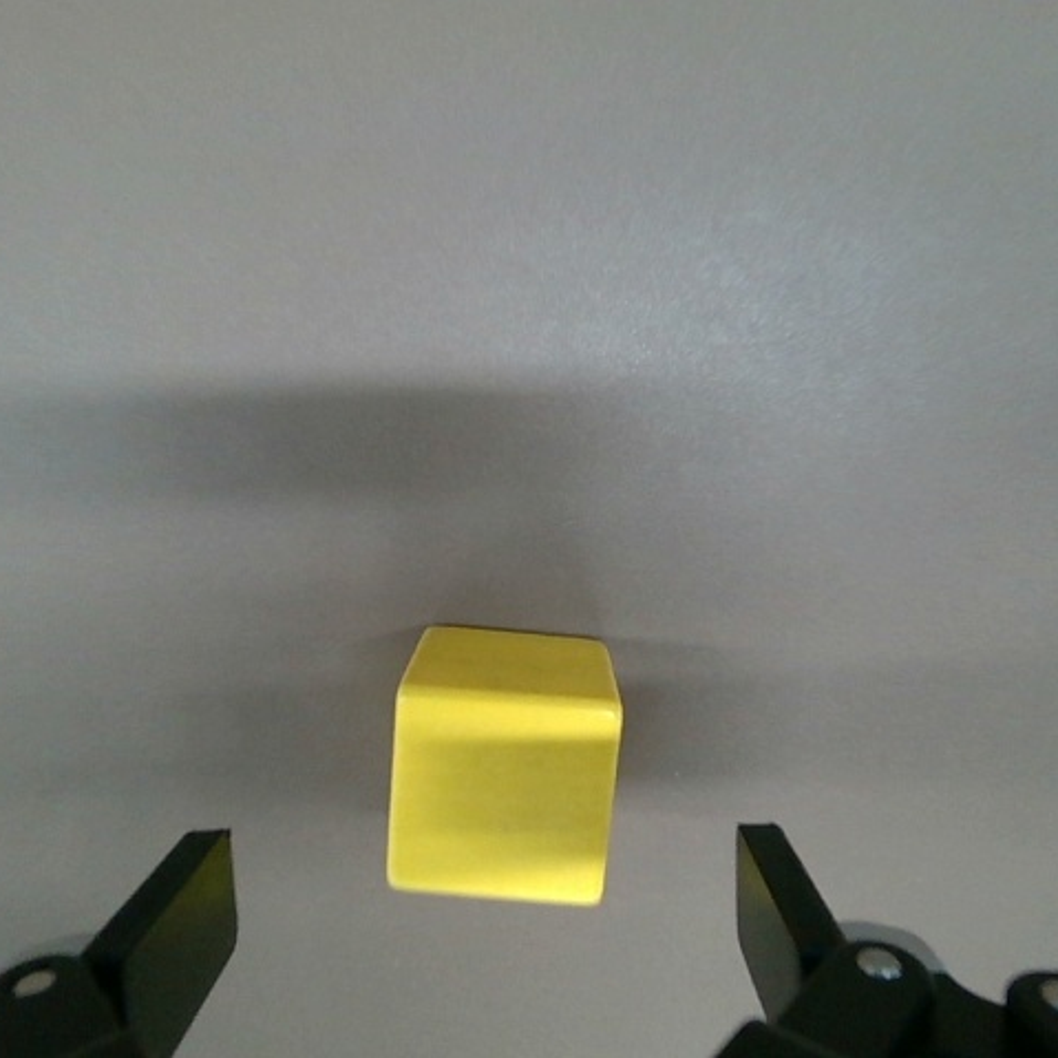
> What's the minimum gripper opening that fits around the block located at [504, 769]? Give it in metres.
About 0.051 m.
